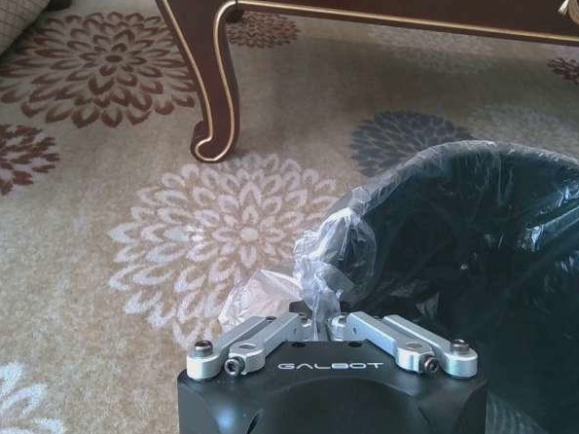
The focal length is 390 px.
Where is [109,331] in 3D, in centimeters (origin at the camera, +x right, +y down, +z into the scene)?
(-25.1, 16.0, 53.6)

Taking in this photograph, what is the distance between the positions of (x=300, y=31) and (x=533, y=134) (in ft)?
2.541

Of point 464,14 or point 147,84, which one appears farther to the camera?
point 147,84

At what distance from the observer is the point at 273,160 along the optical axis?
0.818 metres

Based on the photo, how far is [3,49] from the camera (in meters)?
0.889

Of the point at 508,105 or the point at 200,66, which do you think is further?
the point at 508,105

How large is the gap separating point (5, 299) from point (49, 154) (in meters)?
0.321

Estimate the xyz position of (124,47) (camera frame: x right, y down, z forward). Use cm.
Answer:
(-45.3, -46.6, 105.9)

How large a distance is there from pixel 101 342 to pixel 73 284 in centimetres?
11.0

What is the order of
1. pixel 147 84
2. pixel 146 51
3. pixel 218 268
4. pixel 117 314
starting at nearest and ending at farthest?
1. pixel 117 314
2. pixel 218 268
3. pixel 147 84
4. pixel 146 51

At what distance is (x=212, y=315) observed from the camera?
0.570 meters

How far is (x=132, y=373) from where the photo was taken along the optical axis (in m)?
0.503

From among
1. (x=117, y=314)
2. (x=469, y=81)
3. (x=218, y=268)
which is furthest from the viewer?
(x=469, y=81)

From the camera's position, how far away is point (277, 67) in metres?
1.081

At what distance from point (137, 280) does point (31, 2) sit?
0.861 m

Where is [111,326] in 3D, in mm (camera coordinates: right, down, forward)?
(-251, 154, 542)

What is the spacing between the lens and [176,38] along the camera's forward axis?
60.6 cm

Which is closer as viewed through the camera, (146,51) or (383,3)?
(383,3)

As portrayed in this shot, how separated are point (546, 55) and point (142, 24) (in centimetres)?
140.3

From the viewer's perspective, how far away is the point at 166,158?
786 mm

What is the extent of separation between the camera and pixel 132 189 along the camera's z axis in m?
0.718

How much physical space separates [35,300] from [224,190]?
35.0cm

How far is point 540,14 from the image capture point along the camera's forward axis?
594 mm
